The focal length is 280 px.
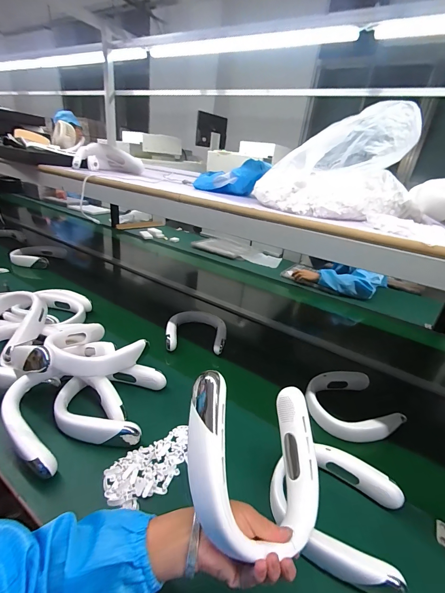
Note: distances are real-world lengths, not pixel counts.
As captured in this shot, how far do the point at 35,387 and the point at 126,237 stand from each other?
4.870 feet

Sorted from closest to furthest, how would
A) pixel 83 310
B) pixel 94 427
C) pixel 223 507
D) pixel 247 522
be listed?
pixel 223 507 < pixel 247 522 < pixel 94 427 < pixel 83 310

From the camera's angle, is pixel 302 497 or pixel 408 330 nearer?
pixel 302 497

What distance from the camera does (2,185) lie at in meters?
2.151

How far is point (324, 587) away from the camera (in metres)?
0.442

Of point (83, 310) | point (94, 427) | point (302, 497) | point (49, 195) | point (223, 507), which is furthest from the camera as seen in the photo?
point (49, 195)

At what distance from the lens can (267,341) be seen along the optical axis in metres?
1.896

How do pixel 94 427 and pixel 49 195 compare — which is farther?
pixel 49 195

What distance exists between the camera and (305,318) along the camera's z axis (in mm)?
2121

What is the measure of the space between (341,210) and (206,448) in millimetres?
436

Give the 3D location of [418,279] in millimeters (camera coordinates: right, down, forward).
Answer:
(283, -25, 409)

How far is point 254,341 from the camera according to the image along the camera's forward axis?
202.1 cm

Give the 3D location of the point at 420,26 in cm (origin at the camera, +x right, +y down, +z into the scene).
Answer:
(75.7, -103.3, 108.8)

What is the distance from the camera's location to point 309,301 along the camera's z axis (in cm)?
157.9

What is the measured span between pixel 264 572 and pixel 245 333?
5.987 feet

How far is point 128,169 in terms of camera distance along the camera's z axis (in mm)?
986

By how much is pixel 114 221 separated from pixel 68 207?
54.1 centimetres

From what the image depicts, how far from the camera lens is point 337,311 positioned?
1508 mm

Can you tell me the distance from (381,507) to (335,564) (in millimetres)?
176

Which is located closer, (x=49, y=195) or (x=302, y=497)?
(x=302, y=497)

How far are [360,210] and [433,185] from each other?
0.906 ft

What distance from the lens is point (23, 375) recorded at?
54.9 cm

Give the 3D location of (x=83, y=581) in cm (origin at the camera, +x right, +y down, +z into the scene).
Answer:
(-14.1, 28.9, 28.8)
